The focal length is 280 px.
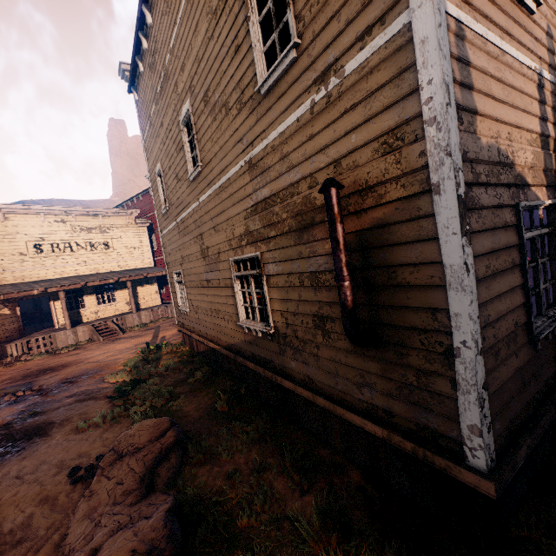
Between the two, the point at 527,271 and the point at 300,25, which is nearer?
the point at 527,271

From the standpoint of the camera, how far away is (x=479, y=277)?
2492 millimetres

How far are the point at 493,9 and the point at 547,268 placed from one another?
321 centimetres

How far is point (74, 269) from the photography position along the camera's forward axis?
62.3 ft

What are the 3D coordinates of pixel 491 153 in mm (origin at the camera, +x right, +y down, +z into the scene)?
(2068, -1209, 2695)

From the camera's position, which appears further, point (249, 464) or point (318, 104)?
point (249, 464)

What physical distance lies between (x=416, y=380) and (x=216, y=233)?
5343mm

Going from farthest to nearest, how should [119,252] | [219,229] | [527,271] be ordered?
[119,252] → [219,229] → [527,271]

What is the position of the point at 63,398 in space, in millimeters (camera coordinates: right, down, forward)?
(-6608, 3713, 8578)

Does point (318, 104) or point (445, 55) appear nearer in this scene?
point (445, 55)

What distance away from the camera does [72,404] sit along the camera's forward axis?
8000 millimetres

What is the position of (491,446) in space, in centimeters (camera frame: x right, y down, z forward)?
(190, 151, 248)

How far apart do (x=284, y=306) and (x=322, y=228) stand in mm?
1646

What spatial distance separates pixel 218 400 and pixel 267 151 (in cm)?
557

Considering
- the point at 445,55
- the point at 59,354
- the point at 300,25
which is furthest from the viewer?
the point at 59,354

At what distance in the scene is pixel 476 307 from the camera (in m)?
2.40

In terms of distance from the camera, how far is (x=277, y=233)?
4.55 meters

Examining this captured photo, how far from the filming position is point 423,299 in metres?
2.66

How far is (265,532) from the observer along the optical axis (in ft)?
10.8

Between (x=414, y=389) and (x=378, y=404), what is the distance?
1.99 feet

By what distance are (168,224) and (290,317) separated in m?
7.92

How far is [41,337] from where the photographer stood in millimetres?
15859

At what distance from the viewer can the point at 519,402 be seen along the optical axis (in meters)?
2.90
